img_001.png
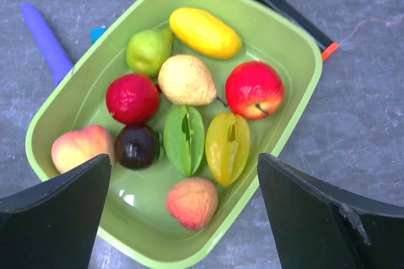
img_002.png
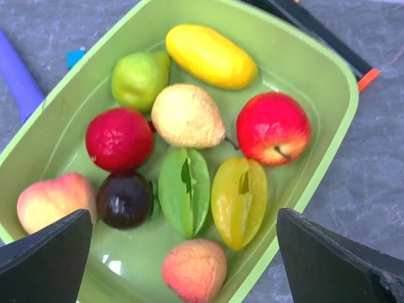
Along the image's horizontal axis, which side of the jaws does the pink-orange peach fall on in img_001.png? left
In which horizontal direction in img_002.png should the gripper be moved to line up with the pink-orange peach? left
